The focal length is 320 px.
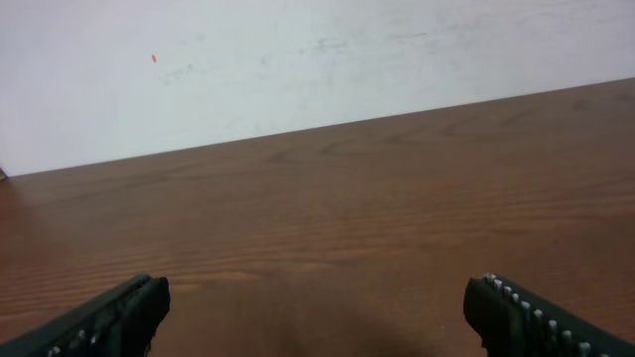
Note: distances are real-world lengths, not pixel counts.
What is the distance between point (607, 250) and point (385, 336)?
223 millimetres

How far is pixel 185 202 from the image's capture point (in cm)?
44.9

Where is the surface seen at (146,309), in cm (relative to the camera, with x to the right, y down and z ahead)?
(-4.8, 3.6, 8.8)

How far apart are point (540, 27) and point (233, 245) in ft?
2.07

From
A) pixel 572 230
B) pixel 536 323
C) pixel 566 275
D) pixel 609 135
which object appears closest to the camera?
pixel 536 323

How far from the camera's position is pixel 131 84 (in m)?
0.54

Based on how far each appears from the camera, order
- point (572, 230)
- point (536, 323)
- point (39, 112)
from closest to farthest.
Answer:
point (536, 323) < point (572, 230) < point (39, 112)

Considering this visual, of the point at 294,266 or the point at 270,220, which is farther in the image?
the point at 270,220

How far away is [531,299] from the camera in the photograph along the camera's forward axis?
0.246ft

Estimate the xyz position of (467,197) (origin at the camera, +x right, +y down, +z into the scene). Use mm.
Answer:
(175, 22, 379)

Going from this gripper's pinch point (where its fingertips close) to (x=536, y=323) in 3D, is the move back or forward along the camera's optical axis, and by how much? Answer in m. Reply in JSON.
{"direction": "back", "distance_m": 0.025}

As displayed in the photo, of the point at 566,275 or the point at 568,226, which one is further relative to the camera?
the point at 568,226

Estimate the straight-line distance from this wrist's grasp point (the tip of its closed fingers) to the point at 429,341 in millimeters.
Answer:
190

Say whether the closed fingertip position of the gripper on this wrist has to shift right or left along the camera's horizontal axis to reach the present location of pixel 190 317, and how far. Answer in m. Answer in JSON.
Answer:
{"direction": "left", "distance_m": 0.114}

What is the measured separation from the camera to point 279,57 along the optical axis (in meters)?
0.54

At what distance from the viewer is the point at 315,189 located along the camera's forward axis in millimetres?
435

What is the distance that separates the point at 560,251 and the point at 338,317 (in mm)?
215

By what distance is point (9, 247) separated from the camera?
413mm

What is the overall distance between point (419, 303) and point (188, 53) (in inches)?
19.78

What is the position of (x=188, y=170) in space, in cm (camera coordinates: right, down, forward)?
(-21.8, -1.5, 53.0)

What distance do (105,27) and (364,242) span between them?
20.06 inches

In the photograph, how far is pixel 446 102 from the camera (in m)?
0.62

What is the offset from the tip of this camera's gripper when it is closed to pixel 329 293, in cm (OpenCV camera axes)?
(1.0, 6.9, 19.5)

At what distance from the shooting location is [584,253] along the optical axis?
0.954 feet

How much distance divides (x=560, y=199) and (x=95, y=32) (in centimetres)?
68.1

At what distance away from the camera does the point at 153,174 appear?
53.6 cm
